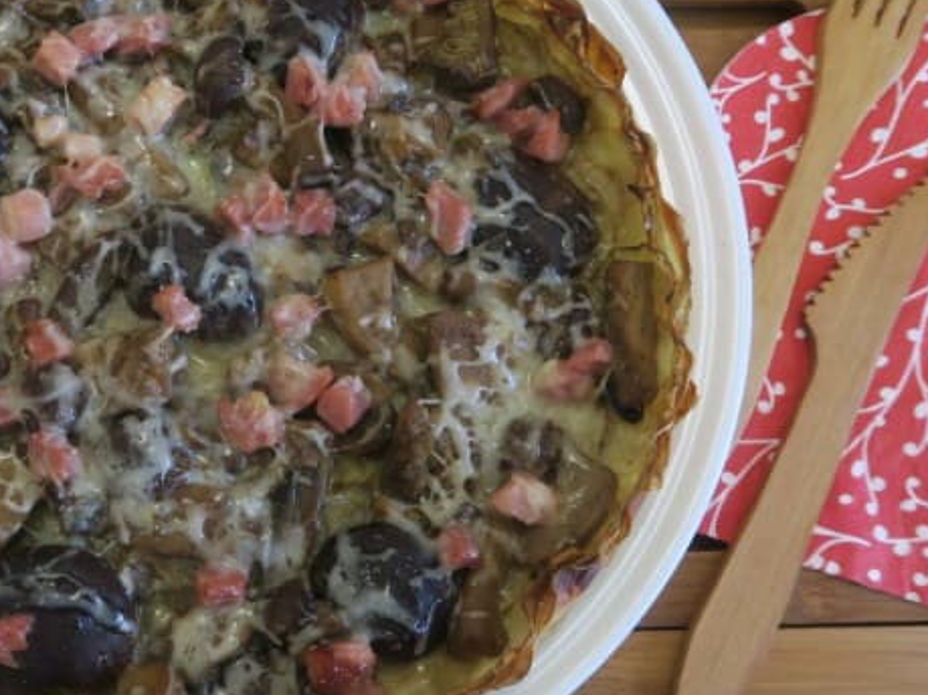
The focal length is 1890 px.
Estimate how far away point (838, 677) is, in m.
0.55
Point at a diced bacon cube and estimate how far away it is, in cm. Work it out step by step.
Position in the image: (575, 372)
Edges: (540, 394), (611, 350)
Size in the image = sqrt((611 - 540)^2 + (394 - 350)^2) = 84 px
Physical size: about 2.2 cm
Depth = focal length * physical size / size in the image = 1890 * 2.2 / 84 = 49.5 cm
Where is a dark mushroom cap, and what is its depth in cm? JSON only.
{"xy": [53, 639], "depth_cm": 47.2}
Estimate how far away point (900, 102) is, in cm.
59.0
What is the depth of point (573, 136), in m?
0.53
